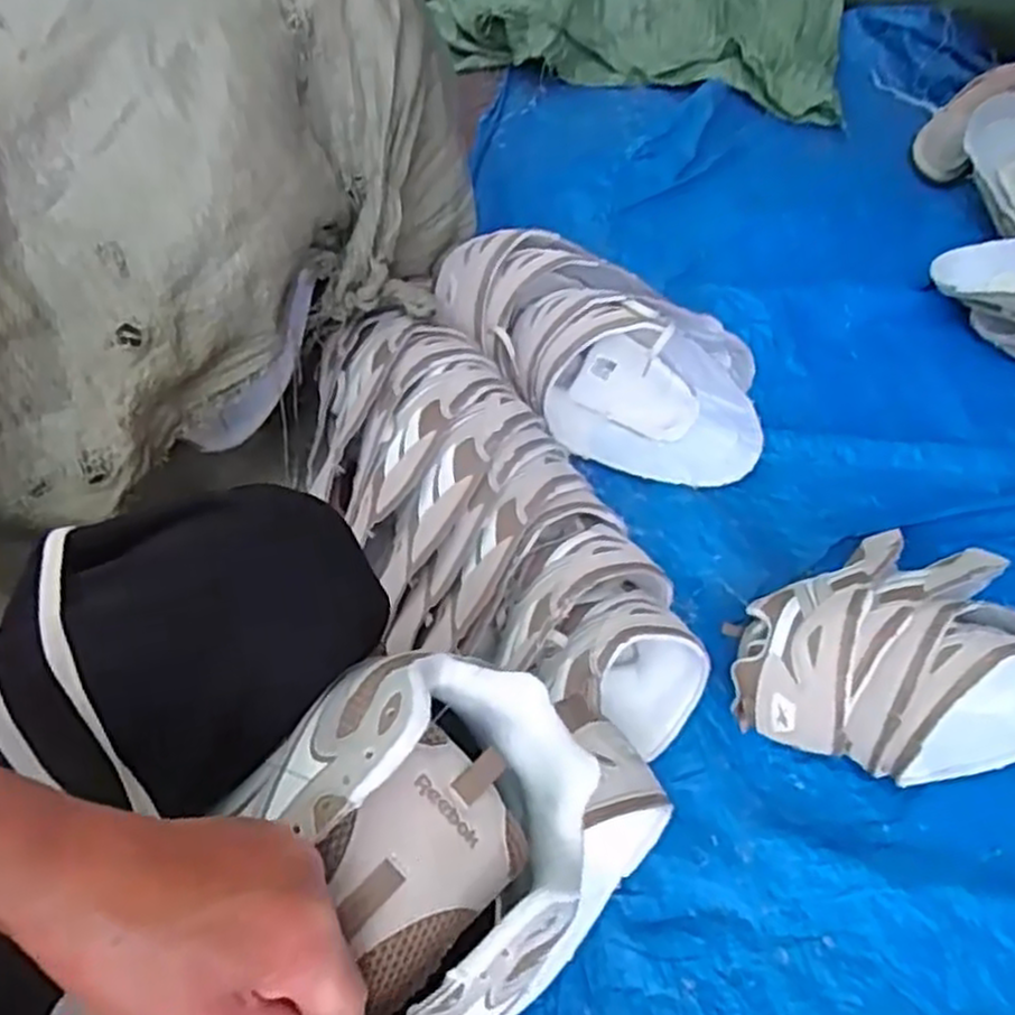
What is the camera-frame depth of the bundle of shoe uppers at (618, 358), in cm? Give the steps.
Edge pixels: (438, 273), (761, 451)
Actual span parallel to the image plane ~ 37.7 cm
Span in the image = sqrt((761 - 438)**2 + (451 - 273)**2) = 369 px
Focal length ~ 840 px
Distance = focal length * actual span / span in the image = 840 * 37.7 / 369 = 85.8 cm
